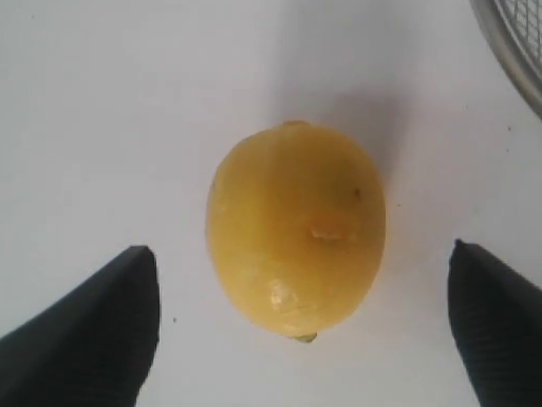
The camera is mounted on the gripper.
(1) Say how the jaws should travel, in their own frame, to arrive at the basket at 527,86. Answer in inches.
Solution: 2.1 in right, 1.6 in up, 0.8 in forward
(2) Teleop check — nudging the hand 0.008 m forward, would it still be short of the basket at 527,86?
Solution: yes
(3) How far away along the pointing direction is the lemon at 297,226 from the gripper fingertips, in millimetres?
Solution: 30 mm
